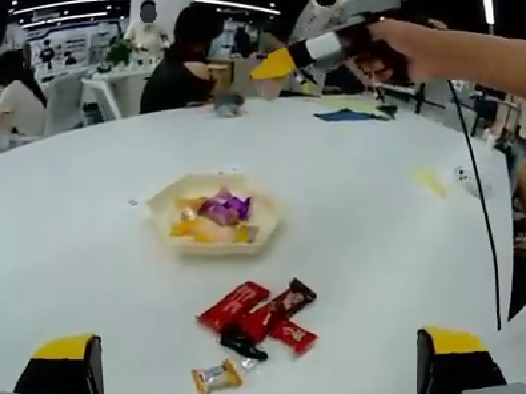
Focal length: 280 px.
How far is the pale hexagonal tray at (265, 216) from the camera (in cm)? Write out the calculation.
Physical size ~ 20.0 cm
Opposite edges: (152, 214), (280, 214)
Size in pixels = 280 - 152 = 128 px
Distance from the camera = focal length * physical size / size in pixels = 280 * 20.0 / 128 = 43.8 cm
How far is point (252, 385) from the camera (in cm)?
22.5
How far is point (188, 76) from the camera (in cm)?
103.1
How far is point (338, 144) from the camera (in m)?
0.82
